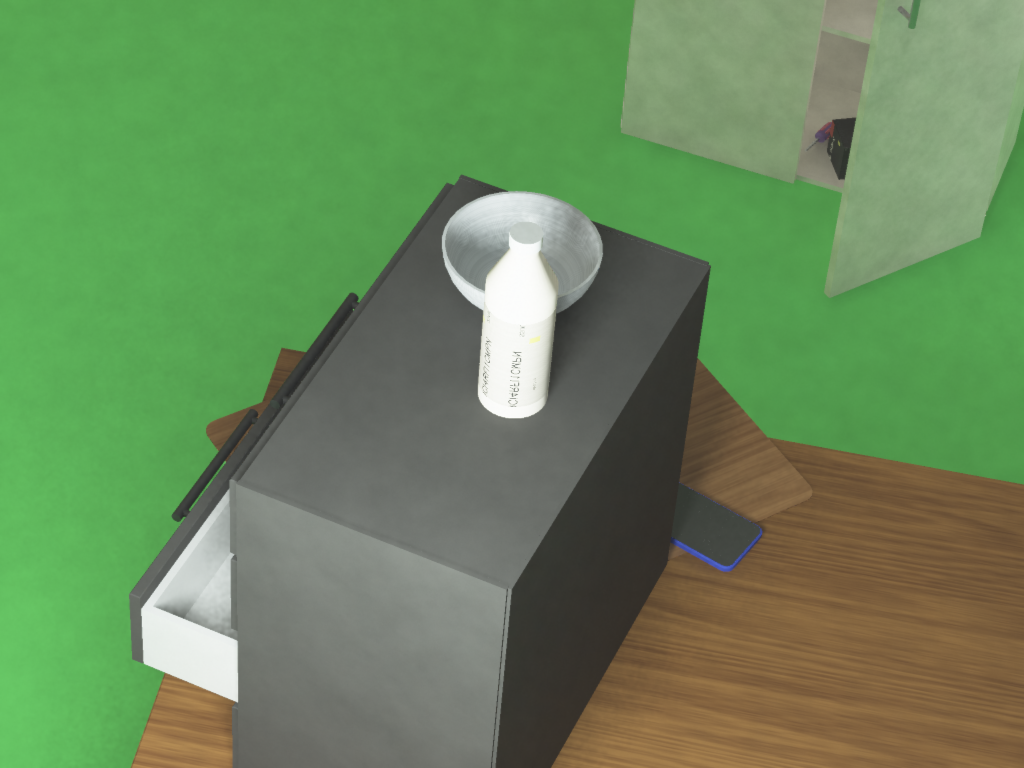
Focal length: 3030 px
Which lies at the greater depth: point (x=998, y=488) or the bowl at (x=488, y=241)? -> Point (x=998, y=488)
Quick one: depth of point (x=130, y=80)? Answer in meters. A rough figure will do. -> Approx. 4.8 m
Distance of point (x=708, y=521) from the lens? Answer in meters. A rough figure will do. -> Approx. 3.3 m
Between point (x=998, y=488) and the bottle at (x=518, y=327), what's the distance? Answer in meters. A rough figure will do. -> Approx. 0.9 m
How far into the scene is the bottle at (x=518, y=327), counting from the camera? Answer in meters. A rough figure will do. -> Approx. 2.7 m
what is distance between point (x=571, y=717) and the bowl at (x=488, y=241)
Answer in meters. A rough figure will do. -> Approx. 0.5 m
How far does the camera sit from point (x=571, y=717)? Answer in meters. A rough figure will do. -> Approx. 3.1 m
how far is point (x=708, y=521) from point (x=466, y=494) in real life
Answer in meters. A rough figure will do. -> Approx. 0.6 m
